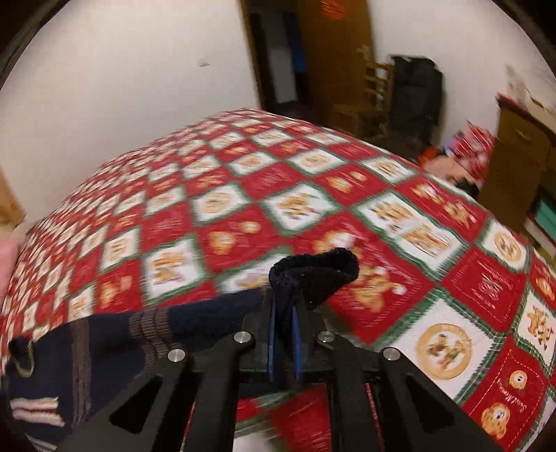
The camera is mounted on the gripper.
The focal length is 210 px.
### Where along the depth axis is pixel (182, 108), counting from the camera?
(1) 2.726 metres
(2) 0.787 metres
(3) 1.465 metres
(3)

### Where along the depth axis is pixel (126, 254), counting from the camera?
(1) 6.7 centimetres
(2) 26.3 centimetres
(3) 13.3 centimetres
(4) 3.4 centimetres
(2)

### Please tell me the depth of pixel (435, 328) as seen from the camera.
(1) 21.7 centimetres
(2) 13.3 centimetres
(2)

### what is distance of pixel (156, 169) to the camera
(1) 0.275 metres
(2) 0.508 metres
(2)

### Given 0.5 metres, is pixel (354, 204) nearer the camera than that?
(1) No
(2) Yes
(2)

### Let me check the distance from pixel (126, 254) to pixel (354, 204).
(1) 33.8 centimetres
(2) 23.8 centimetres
(1)

